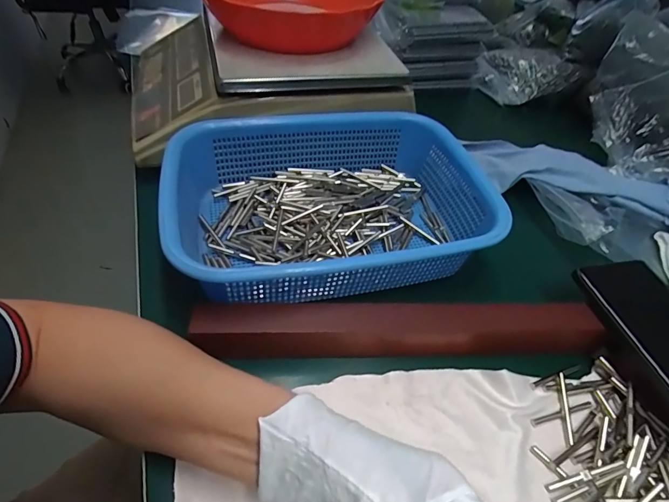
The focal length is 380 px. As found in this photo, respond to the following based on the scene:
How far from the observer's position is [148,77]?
0.449 metres

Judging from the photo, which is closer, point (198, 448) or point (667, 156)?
point (198, 448)

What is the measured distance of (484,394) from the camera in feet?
0.949

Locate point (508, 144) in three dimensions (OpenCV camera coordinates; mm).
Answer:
(239, -146, 524)

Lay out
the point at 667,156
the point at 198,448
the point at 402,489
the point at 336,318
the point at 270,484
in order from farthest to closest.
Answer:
the point at 667,156, the point at 336,318, the point at 198,448, the point at 270,484, the point at 402,489

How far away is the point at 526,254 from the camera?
1.520 feet

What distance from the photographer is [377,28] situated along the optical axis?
1.805 feet

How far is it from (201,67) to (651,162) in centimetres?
55.6

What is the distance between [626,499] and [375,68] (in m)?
0.420

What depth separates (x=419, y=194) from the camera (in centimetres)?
43.5

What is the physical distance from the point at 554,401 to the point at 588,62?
55.0 cm

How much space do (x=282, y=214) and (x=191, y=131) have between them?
4.57 inches

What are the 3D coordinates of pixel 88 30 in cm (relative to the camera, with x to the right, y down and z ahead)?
(-97.2, -87.1, 150.6)

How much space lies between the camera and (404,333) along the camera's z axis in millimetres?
299

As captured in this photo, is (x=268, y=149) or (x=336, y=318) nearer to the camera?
(x=336, y=318)

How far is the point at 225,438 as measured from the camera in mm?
208

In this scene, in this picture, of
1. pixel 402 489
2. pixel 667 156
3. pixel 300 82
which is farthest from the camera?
pixel 667 156

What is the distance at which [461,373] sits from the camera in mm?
301

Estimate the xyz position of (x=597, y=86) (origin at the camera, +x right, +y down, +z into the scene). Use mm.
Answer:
(390, -243, 564)

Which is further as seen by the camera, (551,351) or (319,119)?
(319,119)

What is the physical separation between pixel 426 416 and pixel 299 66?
34.3 cm

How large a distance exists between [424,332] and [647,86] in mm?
469

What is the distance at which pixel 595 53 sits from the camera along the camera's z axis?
58.5cm
